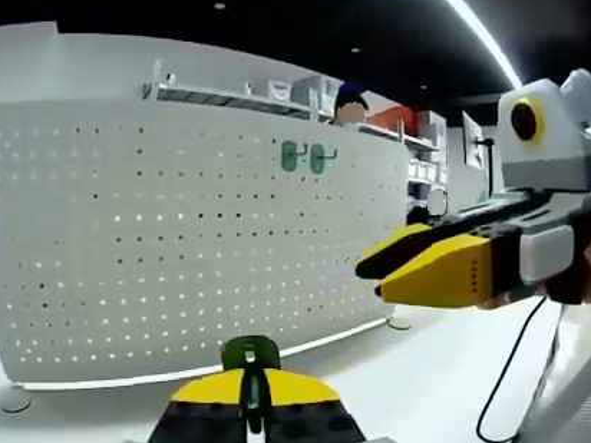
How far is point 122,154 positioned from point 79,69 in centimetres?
272.1

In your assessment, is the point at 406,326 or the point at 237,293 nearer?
the point at 237,293

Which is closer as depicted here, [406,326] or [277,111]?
[406,326]

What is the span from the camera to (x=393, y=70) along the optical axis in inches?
137.50

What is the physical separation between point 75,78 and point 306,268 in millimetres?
2807

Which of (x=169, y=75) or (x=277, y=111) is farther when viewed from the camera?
(x=277, y=111)

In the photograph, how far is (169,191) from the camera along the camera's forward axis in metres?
0.34

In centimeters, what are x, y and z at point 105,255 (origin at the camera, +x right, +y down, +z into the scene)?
(-21.9, 4.0, 30.2)

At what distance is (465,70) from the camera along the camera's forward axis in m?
3.34

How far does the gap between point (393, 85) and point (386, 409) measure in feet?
14.23

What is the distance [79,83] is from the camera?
2.00 metres

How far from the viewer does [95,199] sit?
0.29m

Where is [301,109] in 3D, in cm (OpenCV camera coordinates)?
(8.4, -107.8, 280.8)

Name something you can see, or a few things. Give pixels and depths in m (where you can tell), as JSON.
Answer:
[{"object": "white table", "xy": [76, 422], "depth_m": 0.224}, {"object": "small green hook", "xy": [248, 357], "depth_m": 0.113}, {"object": "white perforated mounting plate", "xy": [177, 235], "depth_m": 0.350}, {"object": "black cable", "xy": [508, 363]}]

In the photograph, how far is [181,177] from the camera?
346 millimetres

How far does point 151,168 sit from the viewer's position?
0.32m

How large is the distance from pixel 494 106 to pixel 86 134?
18.609ft

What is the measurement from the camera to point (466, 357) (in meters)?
0.44
